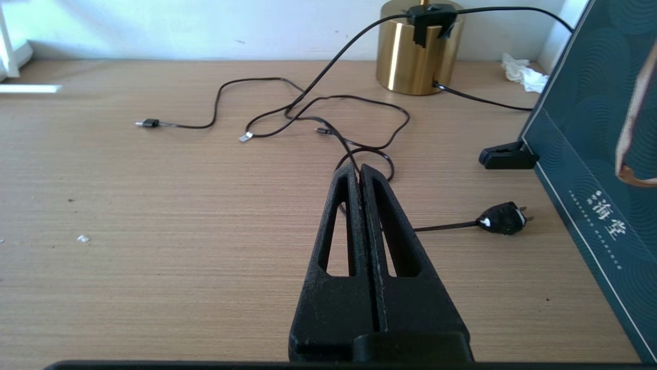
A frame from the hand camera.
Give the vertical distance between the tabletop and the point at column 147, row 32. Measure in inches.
1.9 inches
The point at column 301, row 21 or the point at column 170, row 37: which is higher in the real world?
the point at column 301, row 21
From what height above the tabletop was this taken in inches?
11.3 inches
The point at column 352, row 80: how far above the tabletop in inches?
0.0 inches
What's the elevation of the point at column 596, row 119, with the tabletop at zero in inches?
3.9 inches
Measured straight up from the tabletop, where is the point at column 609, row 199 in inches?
2.4 inches
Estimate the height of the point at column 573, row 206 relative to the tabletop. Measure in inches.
0.8 inches
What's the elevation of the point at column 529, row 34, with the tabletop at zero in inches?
1.9 inches
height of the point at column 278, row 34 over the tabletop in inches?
1.7 inches
